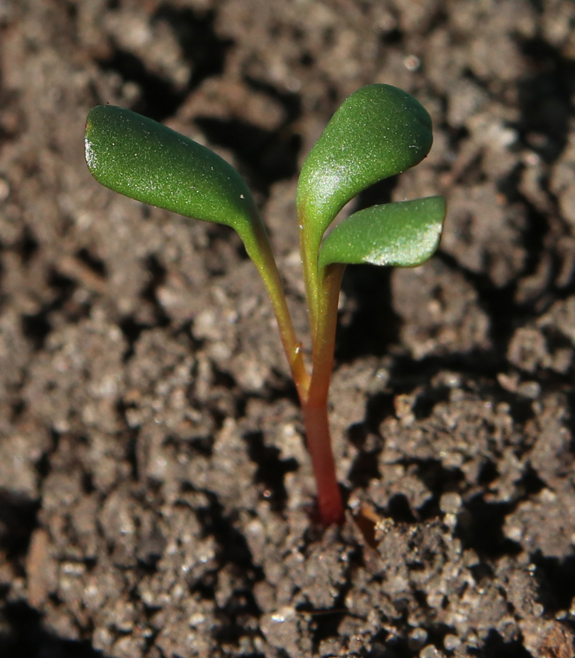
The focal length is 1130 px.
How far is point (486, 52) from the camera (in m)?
0.094
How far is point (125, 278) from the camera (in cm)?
8.5
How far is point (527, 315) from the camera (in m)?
0.082
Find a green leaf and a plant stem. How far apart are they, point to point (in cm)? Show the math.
Green leaf: pixel (166, 169), depth ≈ 5.9 cm
Plant stem: pixel (319, 399), depth ≈ 6.4 cm
Gap in the image plane ≈ 1.5 cm
Depth gap = 6.4 − 5.9 = 0.5 cm
Distance = √(gap in the image plane² + depth gap²) = √(1.5² + 0.5²) = 1.6 cm
